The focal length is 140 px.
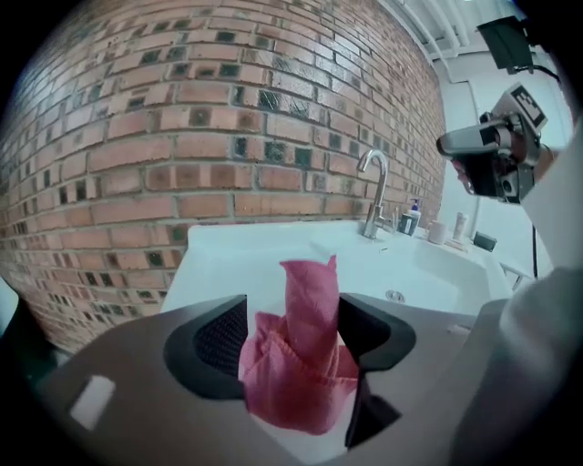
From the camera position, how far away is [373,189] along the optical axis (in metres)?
0.468

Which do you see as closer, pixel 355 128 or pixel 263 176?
pixel 263 176

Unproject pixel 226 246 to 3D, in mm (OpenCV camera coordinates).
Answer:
(-143, 33, 276)

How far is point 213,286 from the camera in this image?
181mm

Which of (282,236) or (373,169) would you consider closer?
(282,236)

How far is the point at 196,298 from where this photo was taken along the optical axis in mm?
147

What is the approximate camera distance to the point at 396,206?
0.573m

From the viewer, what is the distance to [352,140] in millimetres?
363

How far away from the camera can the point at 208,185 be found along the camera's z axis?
0.843ft

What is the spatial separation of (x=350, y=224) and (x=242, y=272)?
36.7 cm

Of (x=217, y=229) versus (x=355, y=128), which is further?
(x=355, y=128)

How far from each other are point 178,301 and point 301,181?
0.343 metres

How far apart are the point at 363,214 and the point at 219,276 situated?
49.4cm

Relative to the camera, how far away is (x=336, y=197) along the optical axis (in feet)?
1.327

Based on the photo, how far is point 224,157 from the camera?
252mm

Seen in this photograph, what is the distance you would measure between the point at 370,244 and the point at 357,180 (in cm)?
21.2

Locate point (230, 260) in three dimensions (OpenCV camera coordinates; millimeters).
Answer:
(-121, 58, 249)

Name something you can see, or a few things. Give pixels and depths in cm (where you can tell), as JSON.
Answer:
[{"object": "chrome faucet", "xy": [371, 221], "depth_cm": 41.0}, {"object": "pink cloth", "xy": [305, 364]}]
